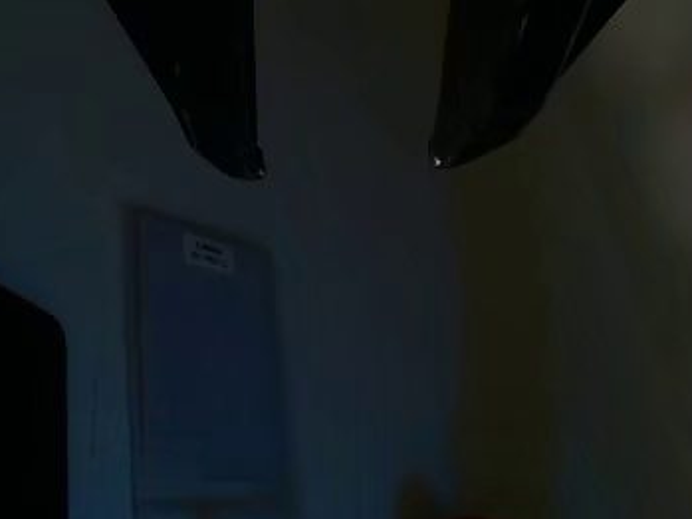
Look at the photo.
Give the depth of pixel (496, 38) relative to the camera. 0.086 metres
How far away does pixel (574, 36) sit from the point where this was shot? 0.082 metres
Tell me the distance between the camera and pixel (474, 68). 0.092 metres
Find the depth of pixel (476, 98). 0.093 metres
